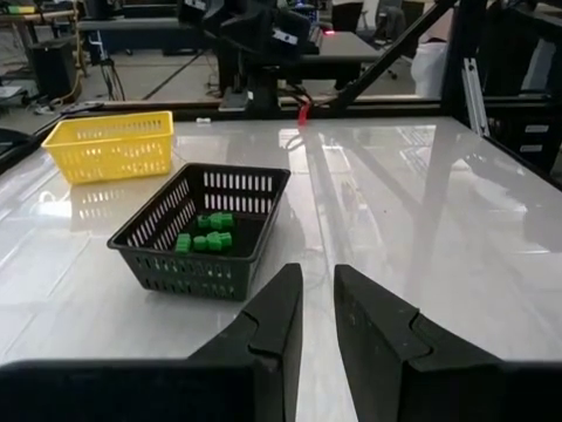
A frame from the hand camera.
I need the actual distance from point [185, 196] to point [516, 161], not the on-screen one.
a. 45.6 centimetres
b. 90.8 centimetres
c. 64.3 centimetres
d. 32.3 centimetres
a. 45.6 centimetres

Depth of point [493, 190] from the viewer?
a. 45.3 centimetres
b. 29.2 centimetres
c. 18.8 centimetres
a. 45.3 centimetres

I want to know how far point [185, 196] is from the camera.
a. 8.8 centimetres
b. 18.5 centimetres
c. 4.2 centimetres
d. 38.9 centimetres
d. 38.9 centimetres

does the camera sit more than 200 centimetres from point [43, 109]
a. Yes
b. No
a. Yes

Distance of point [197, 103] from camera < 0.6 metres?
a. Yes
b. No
b. No

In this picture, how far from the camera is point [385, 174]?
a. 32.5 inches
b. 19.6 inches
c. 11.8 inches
b. 19.6 inches

